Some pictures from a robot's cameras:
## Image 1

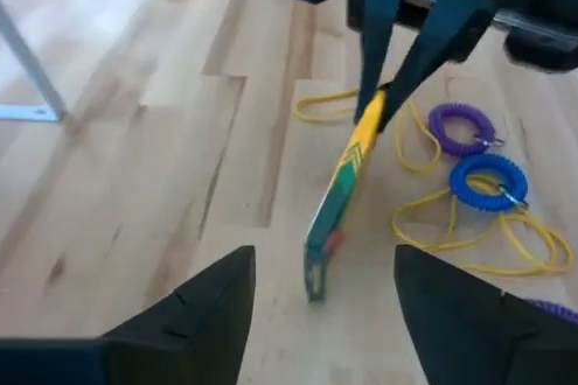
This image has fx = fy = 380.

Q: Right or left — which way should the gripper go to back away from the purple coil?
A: Left
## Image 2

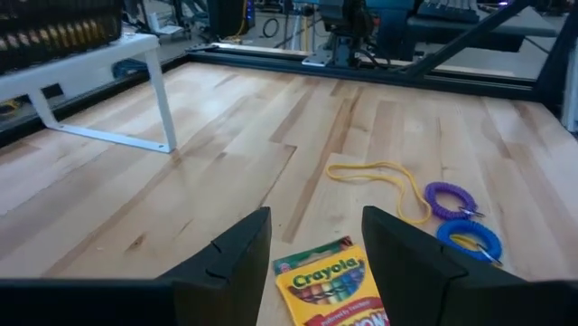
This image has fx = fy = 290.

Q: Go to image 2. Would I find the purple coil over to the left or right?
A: Right
